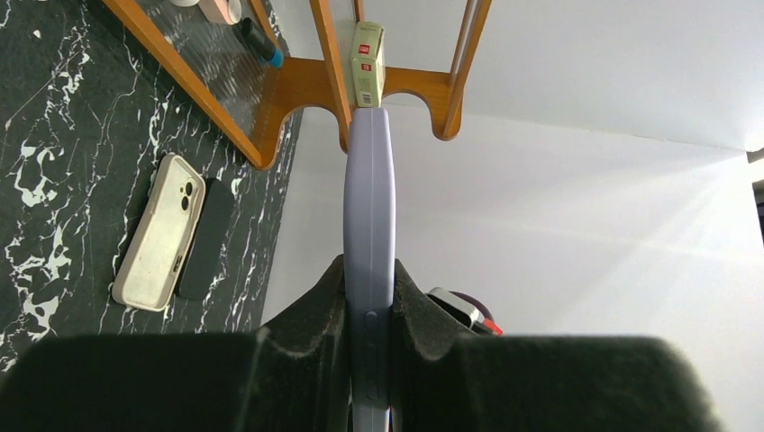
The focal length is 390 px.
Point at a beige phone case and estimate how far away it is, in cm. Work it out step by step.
Pixel: (158, 249)
Edge pixels: (135, 307), (190, 166)
Apparent size = √((190 - 135)² + (307 - 166)²) = 151 px
Real size ≈ 15.4 cm
Distance = focal length · real size / apparent size = 390 · 15.4 / 151 = 39.8 cm
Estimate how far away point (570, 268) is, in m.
0.781
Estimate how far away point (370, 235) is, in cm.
9.5
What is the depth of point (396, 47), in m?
0.689
